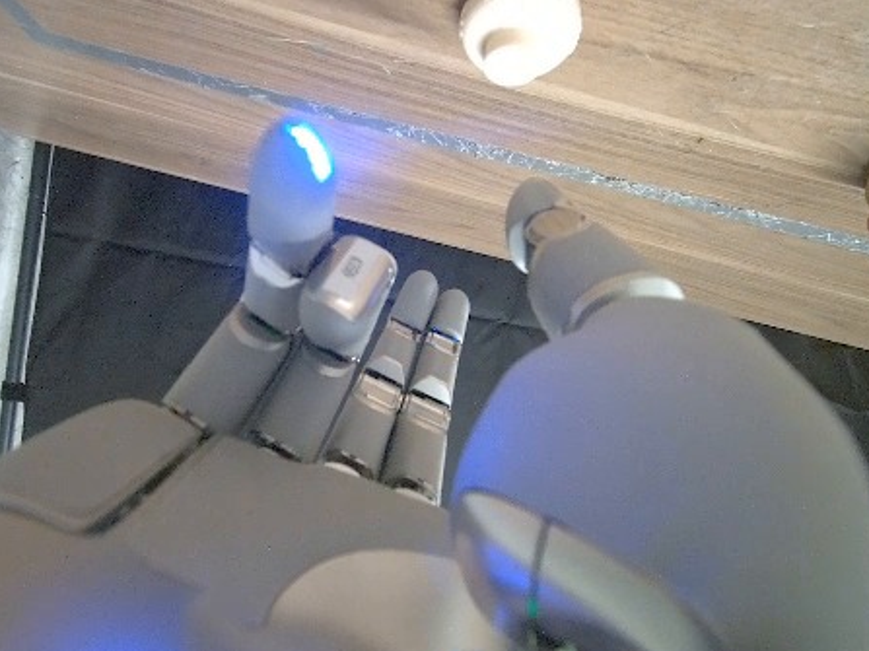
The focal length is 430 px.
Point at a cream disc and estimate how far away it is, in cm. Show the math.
Position in the image: (520, 32)
Edges: (461, 41), (576, 41)
Span in the image = 576 - 461 = 115 px
Actual span ≈ 4.8 cm
Distance from the camera = focal length * actual span / span in the image = 430 * 4.8 / 115 = 17.9 cm
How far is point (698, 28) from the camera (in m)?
0.180
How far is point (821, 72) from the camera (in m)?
0.187
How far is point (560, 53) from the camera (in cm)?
18.8
